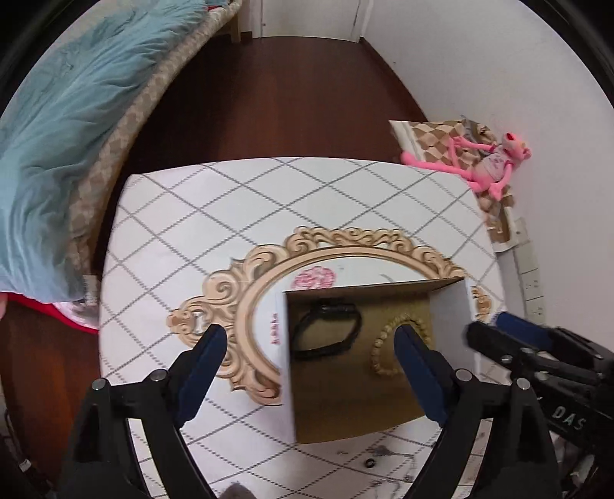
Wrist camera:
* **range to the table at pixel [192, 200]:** 26.6 cm
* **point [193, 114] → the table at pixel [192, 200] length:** 99.9 cm
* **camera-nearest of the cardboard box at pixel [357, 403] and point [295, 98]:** The cardboard box at pixel [357, 403]
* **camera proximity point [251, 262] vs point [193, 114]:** Point [251, 262]
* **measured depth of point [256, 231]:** 26.2 cm
